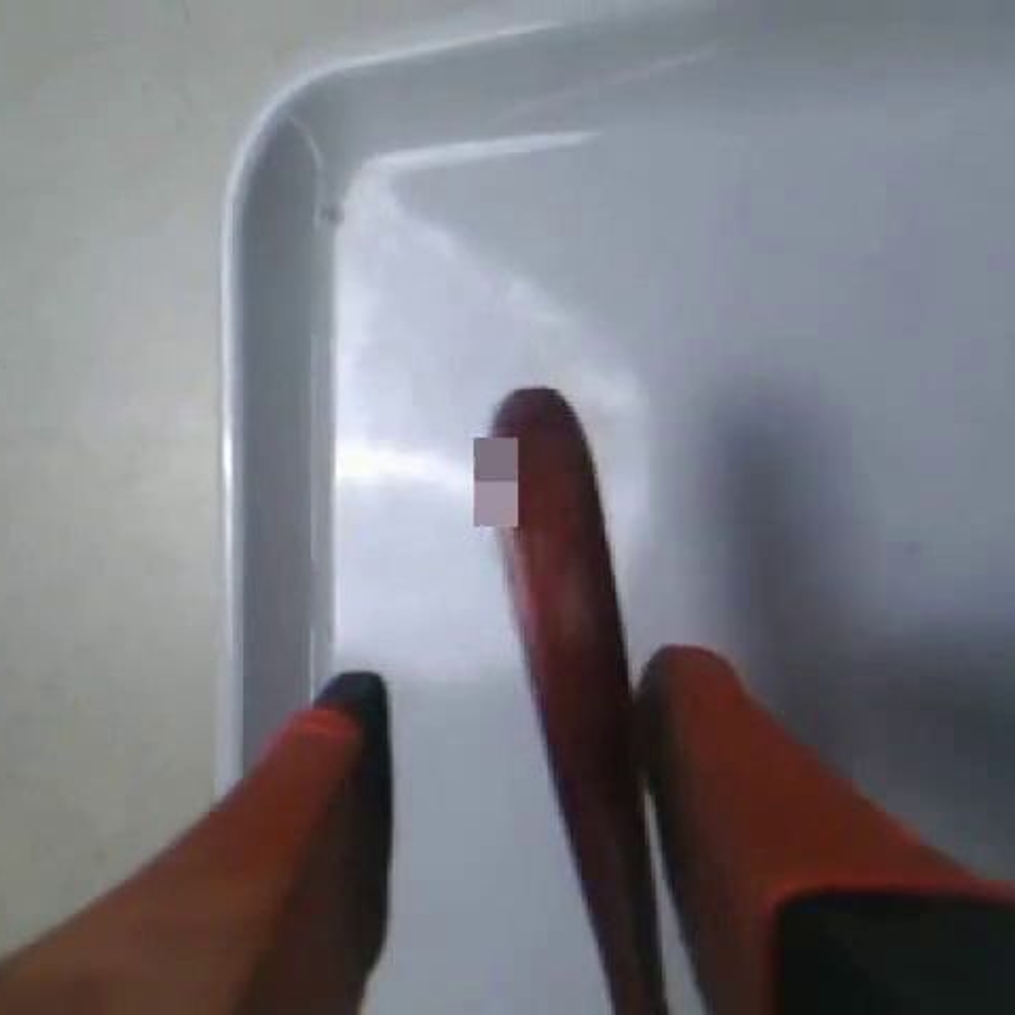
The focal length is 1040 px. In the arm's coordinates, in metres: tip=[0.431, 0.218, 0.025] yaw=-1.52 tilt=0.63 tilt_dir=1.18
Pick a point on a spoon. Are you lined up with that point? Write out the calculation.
Spoon: pixel (567, 582)
Spot straight below the gripper: (676, 666)
Offset right in the picture ≈ 0.011 m, ignoring height (the point only appears left of the landing spot because of the viewpoint)
Offset up in the picture ≈ 0.024 m
Picture right, in the arm's axes = (cos(yaw), sin(yaw)) = (cos(-1.52), sin(-1.52)) = (0.051, -0.999)
Picture up, in the arm's axes = (-sin(yaw), cos(yaw)) = (0.999, 0.051)
Move = offset right * picture right + offset up * picture up = 0.011 * (0.051, -0.999) + 0.024 * (0.999, 0.051) = (0.025, -0.010) m
New position = tip + move = (0.431, 0.218) + (0.025, -0.010) = (0.456, 0.208) m
Distance to move = sqrt(0.025^2 + (-0.010)^2) = 0.027 m
Lined up (within 0.02 m)? 0.027 >= 0.02, so no
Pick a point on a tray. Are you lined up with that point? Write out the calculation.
Tray: pixel (275, 318)
Spot straight below the gripper: (676, 666)
Offset right in the picture ≈ -0.080 m
Offset up in the picture ≈ 0.052 m
Picture right, in the arm's axes = (cos(yaw), sin(yaw)) = (cos(-1.52), sin(-1.52)) = (0.051, -0.999)
Picture up, in the arm's axes = (-sin(yaw), cos(yaw)) = (0.999, 0.051)
Move = offset right * picture right + offset up * picture up = -0.080 * (0.051, -0.999) + 0.052 * (0.999, 0.051) = (0.048, 0.083) m
New position = tip + move = (0.431, 0.218) + (0.048, 0.083) = (0.479, 0.301) m
Distance to move = sqrt(0.048^2 + 0.083^2) = 0.096 m
Lined up (within 0.02 m)? 0.096 >= 0.02, so no
